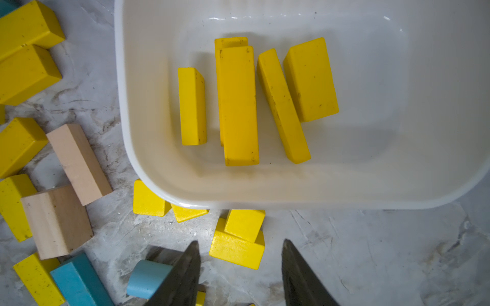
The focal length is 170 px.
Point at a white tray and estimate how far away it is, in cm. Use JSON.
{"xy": [400, 152], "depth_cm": 15.9}
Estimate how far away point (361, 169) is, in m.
0.166
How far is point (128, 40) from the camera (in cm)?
11.0
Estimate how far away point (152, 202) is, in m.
0.154
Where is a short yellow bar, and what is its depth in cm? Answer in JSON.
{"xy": [239, 104], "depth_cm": 14.0}
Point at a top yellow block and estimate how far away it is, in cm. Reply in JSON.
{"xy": [307, 63], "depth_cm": 13.7}
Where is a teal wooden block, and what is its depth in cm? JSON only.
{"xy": [75, 277], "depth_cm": 18.2}
